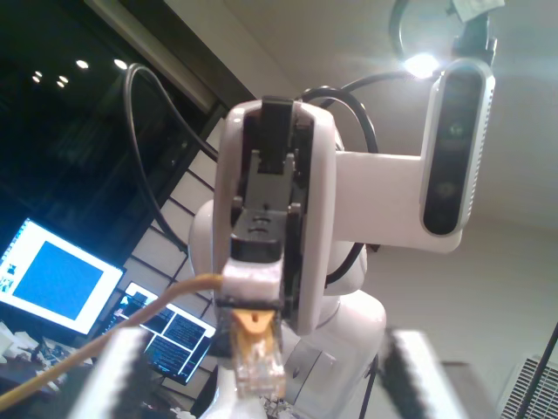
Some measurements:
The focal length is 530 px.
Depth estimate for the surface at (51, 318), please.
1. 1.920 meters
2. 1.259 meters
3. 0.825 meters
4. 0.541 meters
1
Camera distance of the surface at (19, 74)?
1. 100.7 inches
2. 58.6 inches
1
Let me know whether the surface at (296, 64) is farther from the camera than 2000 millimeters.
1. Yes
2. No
1
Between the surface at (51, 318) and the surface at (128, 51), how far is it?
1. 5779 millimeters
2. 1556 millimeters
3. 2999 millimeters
2
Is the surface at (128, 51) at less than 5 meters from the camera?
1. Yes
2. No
1
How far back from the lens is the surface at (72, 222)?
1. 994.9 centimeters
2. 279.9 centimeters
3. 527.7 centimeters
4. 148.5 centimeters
2
